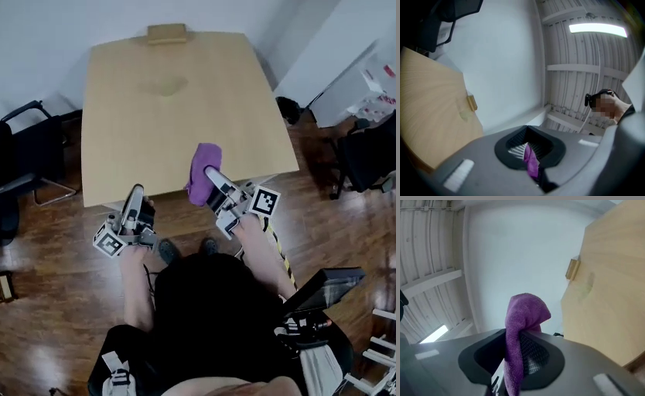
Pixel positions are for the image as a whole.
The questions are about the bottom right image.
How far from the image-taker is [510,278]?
1124 millimetres

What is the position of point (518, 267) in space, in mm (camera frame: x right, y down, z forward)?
(-52, -399, 1007)

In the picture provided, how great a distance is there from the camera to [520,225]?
719 millimetres

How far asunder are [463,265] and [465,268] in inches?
2.97

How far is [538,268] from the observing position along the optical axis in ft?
3.066

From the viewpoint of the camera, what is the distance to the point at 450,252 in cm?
104.2

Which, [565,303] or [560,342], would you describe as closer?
[560,342]

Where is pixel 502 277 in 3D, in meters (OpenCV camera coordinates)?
(-0.293, -0.314, 1.155)

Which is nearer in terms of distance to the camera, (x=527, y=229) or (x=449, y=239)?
(x=527, y=229)

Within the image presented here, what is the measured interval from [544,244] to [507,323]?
954 millimetres

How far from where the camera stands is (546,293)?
3.476ft

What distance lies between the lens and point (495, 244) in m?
0.927

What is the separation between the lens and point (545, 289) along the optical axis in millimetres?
1042

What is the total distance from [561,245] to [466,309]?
2.448m

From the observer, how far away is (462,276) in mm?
1310

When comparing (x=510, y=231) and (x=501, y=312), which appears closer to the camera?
(x=510, y=231)

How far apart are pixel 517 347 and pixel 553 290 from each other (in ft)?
3.329
